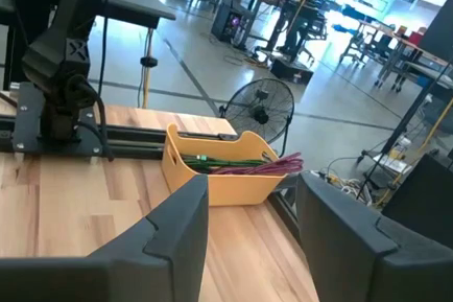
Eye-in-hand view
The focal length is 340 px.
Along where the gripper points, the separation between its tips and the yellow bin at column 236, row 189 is 15.1 in.
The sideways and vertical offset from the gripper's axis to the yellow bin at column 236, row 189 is 0.5 in right and 9.0 in down.
